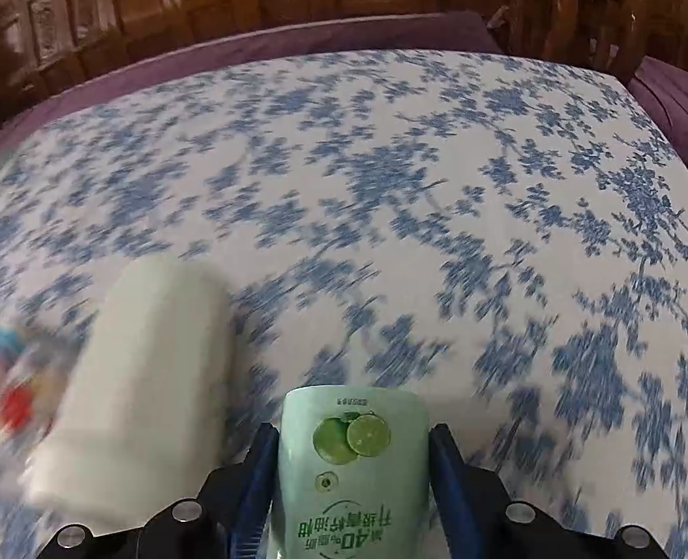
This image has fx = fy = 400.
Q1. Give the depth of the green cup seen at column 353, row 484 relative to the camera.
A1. around 0.091 metres

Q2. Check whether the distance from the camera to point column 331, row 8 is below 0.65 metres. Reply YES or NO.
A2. NO

